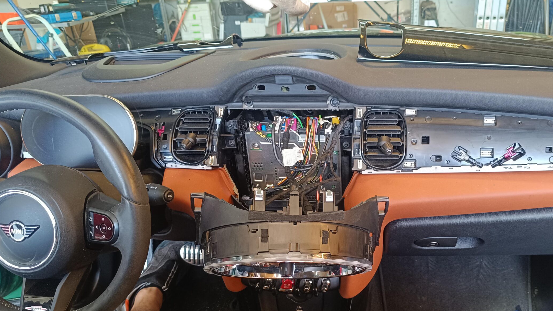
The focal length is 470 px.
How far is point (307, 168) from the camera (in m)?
0.851
